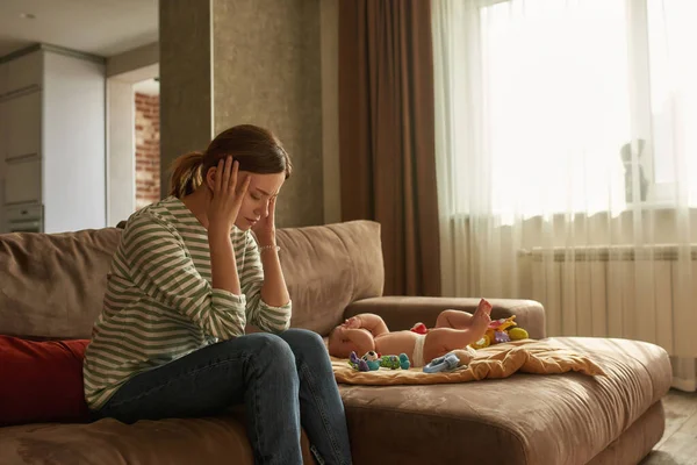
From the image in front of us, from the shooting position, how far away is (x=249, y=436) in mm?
1409

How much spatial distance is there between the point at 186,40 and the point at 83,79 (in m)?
2.50

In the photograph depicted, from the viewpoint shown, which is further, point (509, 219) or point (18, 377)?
point (509, 219)

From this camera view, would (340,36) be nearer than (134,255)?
No

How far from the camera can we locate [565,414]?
1.62 meters

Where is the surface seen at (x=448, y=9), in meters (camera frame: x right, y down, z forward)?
(0.56, -1.24, 3.89)

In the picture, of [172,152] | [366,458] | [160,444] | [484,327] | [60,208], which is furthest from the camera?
[60,208]

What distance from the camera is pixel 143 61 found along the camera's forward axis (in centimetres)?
595

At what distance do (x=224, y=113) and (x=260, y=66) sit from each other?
0.43 meters

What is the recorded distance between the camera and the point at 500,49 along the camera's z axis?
12.3 feet

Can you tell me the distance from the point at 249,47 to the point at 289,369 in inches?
122

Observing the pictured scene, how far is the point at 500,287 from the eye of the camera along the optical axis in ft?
12.2

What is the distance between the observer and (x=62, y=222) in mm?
5934

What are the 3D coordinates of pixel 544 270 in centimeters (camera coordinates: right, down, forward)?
(100, 19, 356)

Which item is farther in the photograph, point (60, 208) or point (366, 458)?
point (60, 208)

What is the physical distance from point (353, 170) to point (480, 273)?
1058 millimetres

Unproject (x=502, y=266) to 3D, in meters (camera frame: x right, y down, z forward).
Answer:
(0.82, 0.18, 3.71)

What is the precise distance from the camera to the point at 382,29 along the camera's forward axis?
13.5 feet

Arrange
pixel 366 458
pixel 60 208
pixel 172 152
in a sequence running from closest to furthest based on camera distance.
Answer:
pixel 366 458, pixel 172 152, pixel 60 208

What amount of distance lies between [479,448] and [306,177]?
3.15 meters

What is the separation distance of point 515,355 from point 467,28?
2.45m

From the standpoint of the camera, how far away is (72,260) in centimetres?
183

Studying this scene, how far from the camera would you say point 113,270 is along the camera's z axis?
149 cm
